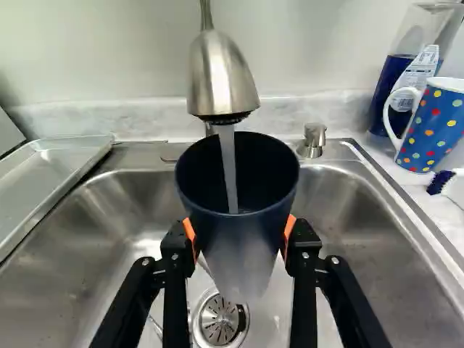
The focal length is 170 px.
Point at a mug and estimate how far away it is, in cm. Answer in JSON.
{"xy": [433, 130], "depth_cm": 26.0}
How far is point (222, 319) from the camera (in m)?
0.345
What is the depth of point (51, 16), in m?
0.308
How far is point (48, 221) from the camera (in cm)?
27.2
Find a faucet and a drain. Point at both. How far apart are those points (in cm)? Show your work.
Faucet: pixel (309, 148), depth: about 35.6 cm
Drain: pixel (220, 320), depth: about 34.3 cm
Gap in the image plane: about 39.2 cm
Depth gap = 35.6 - 34.3 = 1.3 cm
Distance = sqrt(gap in the image plane^2 + depth gap^2) = sqrt(39.2^2 + 1.3^2) = 39.2 cm
